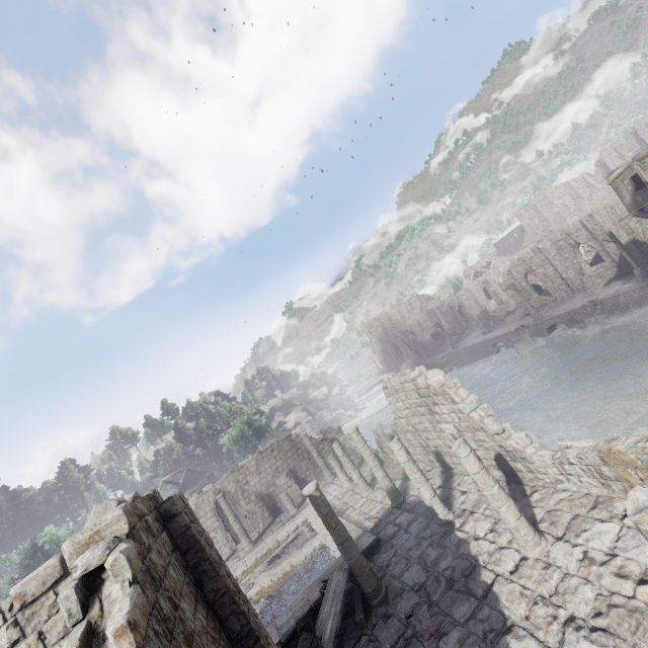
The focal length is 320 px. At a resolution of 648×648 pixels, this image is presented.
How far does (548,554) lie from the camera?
27.1ft

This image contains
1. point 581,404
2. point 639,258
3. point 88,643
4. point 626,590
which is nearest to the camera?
point 88,643

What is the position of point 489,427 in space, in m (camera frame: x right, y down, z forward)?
(5.84, 3.66, 11.44)

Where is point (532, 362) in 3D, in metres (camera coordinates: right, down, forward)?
(19.70, 3.69, 30.67)

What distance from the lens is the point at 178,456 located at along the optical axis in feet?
218

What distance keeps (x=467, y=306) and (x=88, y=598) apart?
217 ft

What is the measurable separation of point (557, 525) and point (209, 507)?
22307 millimetres

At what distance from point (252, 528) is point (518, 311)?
39365 mm

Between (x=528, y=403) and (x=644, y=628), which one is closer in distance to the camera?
(x=644, y=628)

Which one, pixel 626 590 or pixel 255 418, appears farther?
pixel 255 418

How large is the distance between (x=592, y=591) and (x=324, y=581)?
8.64 m

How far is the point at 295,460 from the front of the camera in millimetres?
26312

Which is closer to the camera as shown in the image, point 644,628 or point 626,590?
point 644,628

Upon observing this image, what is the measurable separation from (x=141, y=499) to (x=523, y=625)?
8.58 m

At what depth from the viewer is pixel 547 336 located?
33.2 meters

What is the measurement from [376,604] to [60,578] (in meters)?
8.60

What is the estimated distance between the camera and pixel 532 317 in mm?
37562

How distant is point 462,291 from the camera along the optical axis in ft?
206

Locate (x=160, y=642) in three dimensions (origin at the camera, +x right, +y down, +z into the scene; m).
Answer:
(-1.87, 3.64, 3.70)

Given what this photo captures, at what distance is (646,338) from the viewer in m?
21.8

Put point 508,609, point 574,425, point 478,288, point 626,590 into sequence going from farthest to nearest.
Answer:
point 478,288
point 574,425
point 508,609
point 626,590

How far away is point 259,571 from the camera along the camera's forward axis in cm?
1802

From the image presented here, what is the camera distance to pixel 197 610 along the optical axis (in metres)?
5.47
